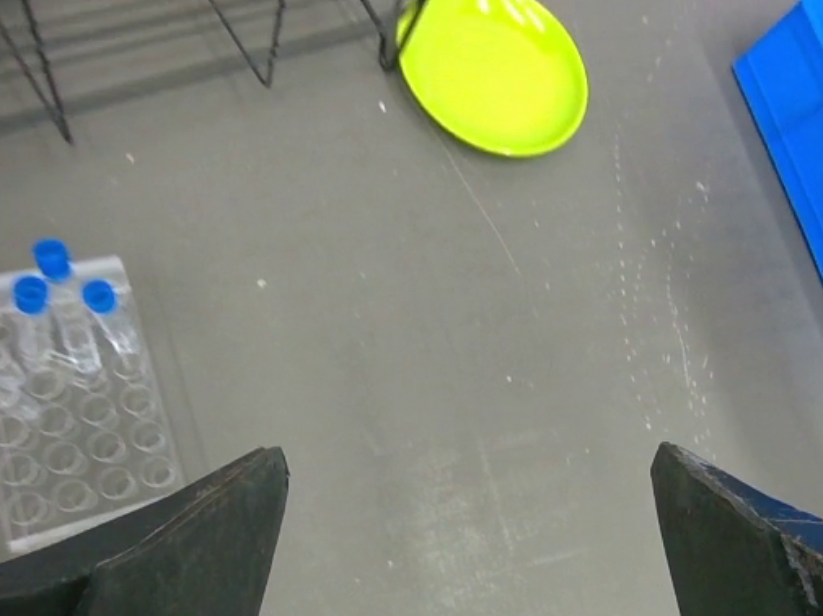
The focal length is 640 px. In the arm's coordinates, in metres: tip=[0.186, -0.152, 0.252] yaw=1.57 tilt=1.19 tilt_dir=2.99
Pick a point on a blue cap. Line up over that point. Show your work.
Blue cap: at (51, 253)
Going straight down, the gripper lands at: (327, 529)
Gap right in the image ≈ -0.136 m
Gap up in the image ≈ 0.105 m
Image right, in the arm's axes = (cos(yaw), sin(yaw)) = (cos(1.57), sin(1.57)) = (0.001, 1.000)
Image up, in the arm's axes = (-sin(yaw), cos(yaw)) = (-1.000, 0.001)
Move = gap right × image right + gap up × image up = -0.136 × (0.001, 1.000) + 0.105 × (-1.000, 0.001) = (-0.105, -0.136) m
New position = tip + move = (0.186, -0.152) + (-0.105, -0.136) = (0.081, -0.288) m
Distance to move = √((-0.105)² + (-0.136)²) = 0.172 m
Already lined up (within 0.02 m)? 0.172 ≥ 0.02, so no
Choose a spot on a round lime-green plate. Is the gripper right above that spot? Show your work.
Round lime-green plate: at (492, 66)
Going straight down, the gripper lands at: (327, 529)
Gap right in the image ≈ 0.101 m
Gap up in the image ≈ 0.342 m
Image right, in the arm's axes = (cos(yaw), sin(yaw)) = (cos(1.57), sin(1.57)) = (0.001, 1.000)
Image up, in the arm's axes = (-sin(yaw), cos(yaw)) = (-1.000, 0.001)
Move = gap right × image right + gap up × image up = 0.101 × (0.001, 1.000) + 0.342 × (-1.000, 0.001) = (-0.342, 0.101) m
New position = tip + move = (0.186, -0.152) + (-0.342, 0.101) = (-0.156, -0.051) m
Distance to move = √((-0.342)² + 0.101²) = 0.357 m
Lined up (within 0.02 m)? 0.357 ≥ 0.02, so no
